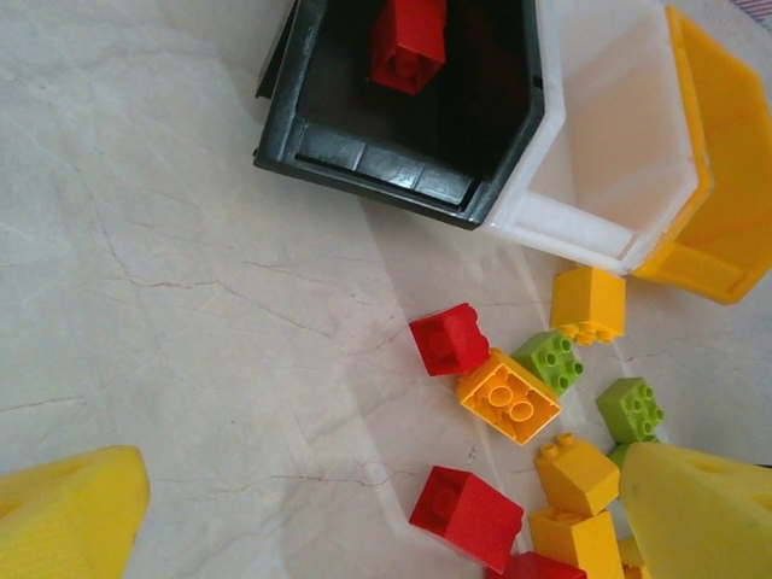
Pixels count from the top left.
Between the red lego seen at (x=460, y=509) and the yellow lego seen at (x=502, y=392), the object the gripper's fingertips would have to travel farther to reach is the yellow lego.
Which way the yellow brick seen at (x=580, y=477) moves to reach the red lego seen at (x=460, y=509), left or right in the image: left.
